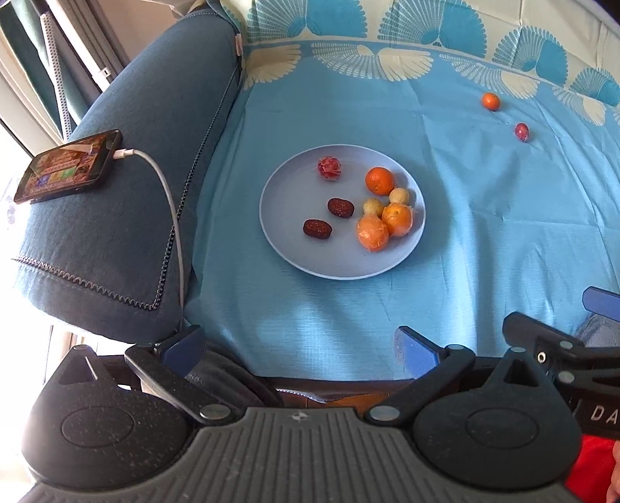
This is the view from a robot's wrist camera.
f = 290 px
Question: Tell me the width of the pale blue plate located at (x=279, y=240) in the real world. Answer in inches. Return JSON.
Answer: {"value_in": 7.8}

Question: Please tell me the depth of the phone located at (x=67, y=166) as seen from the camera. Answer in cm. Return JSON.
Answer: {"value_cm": 22.6}

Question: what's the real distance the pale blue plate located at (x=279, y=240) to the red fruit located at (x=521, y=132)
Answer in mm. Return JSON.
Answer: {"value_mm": 464}

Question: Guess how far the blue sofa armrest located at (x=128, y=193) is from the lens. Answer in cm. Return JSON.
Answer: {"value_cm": 25.0}

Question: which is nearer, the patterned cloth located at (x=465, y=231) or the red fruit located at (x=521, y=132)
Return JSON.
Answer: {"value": "patterned cloth"}

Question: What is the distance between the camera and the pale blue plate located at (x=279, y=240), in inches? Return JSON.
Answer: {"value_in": 12.9}

